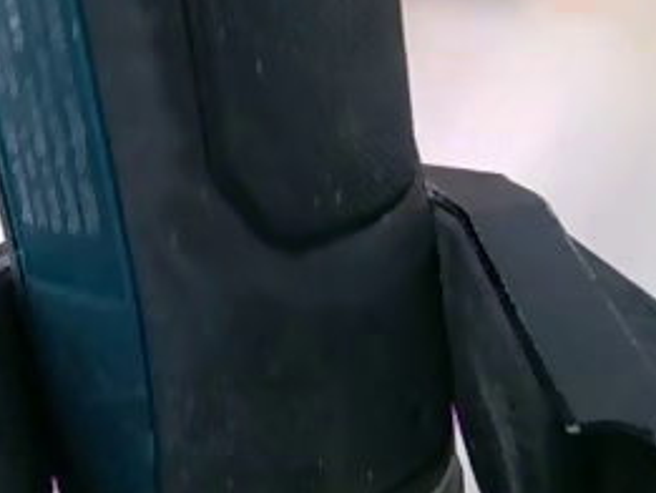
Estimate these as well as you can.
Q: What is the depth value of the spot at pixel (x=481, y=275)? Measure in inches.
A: Roughly 3.0 in.
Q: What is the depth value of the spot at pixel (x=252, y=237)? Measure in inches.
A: Roughly 2.8 in.
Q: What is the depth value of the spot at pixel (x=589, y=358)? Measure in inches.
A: Roughly 2.6 in.
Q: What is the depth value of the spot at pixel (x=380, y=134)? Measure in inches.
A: Roughly 3.0 in.
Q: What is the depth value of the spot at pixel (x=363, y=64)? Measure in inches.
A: Roughly 2.9 in.
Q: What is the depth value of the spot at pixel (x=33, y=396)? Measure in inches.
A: Roughly 3.2 in.
